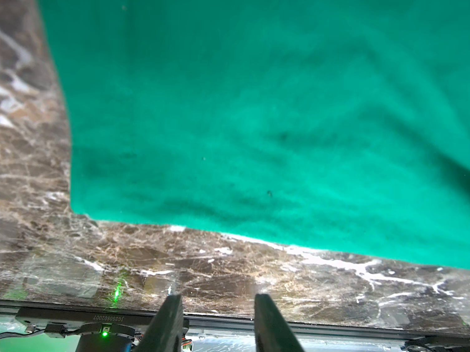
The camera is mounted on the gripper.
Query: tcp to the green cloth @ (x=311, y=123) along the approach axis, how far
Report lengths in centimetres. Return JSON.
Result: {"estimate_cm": 2.0}
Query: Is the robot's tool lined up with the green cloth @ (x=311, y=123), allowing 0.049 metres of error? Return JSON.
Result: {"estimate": false}
